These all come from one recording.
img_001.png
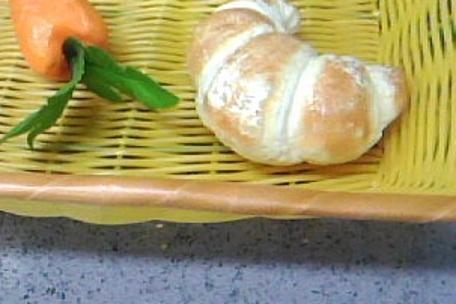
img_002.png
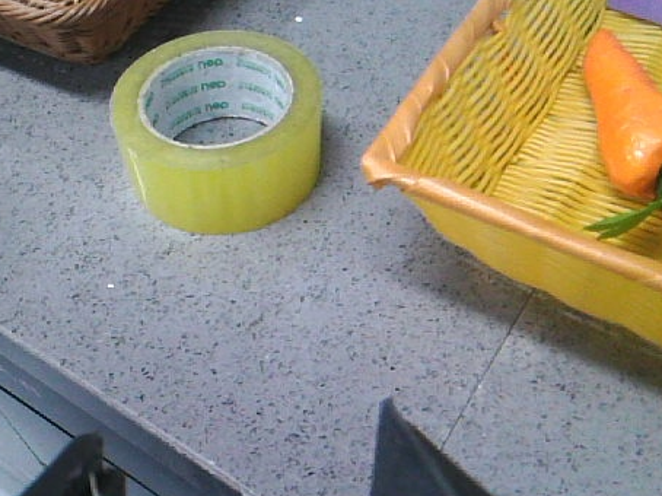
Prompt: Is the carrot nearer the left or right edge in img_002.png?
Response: Right

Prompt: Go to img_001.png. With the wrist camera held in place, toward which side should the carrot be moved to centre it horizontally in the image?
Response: Right

